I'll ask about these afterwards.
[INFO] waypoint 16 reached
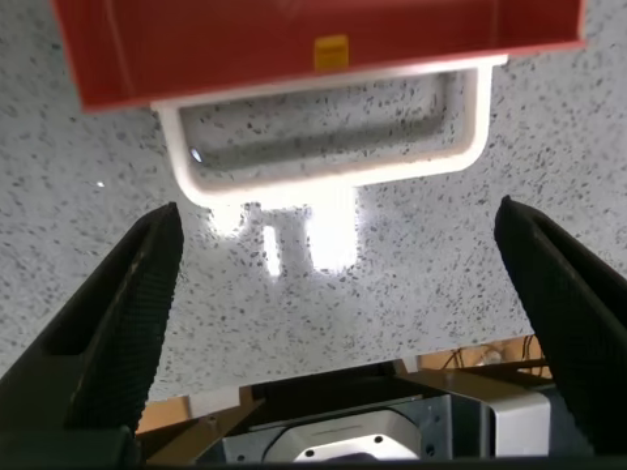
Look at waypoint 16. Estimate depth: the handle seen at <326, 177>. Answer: 0.199 m
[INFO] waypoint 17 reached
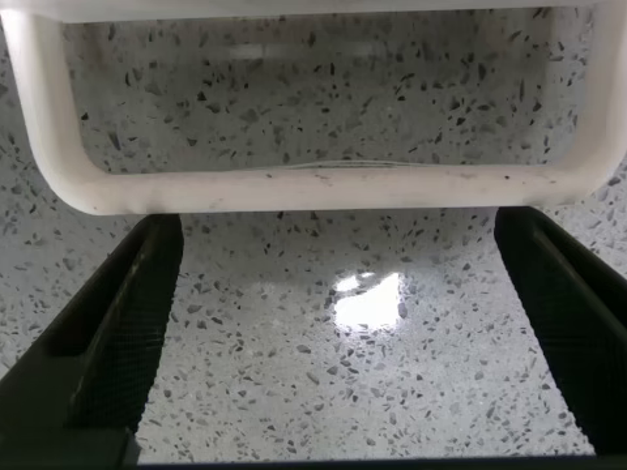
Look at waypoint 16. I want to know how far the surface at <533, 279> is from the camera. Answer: 0.101 m
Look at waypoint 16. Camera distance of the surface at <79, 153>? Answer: 0.212 m
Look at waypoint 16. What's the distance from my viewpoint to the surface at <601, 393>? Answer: 0.078 m
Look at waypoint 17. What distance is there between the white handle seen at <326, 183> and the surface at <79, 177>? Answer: 0.064 m
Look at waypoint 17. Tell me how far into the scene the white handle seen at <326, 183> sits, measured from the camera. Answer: 0.105 m
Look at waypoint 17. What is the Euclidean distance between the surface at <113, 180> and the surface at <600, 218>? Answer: 0.155 m
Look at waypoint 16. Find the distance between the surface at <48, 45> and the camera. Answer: 0.193 m
